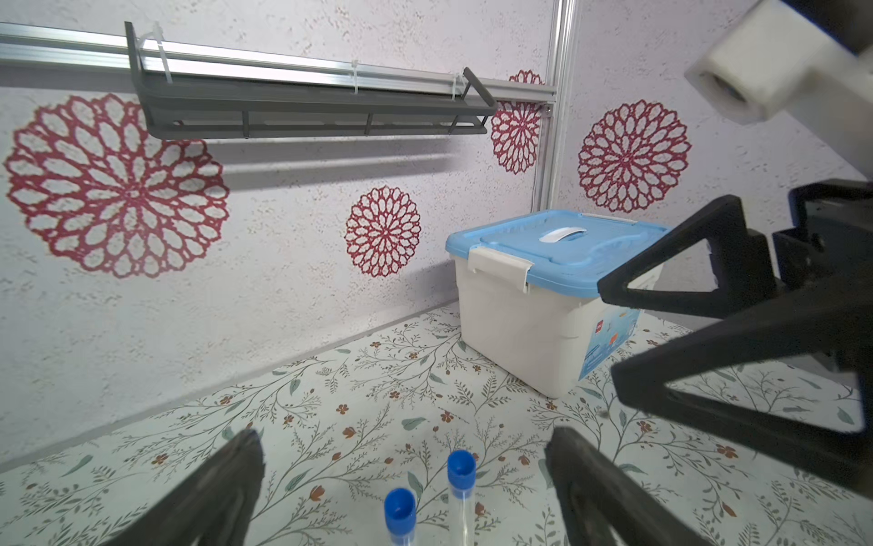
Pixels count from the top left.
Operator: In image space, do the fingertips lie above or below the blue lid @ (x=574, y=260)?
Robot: below
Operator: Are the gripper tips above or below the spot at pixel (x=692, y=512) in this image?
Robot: above
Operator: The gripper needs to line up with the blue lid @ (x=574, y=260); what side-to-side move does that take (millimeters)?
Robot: right by 211 mm
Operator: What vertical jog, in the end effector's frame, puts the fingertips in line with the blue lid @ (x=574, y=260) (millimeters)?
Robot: down by 74 mm
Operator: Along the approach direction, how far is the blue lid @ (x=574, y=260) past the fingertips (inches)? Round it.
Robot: about 11 in
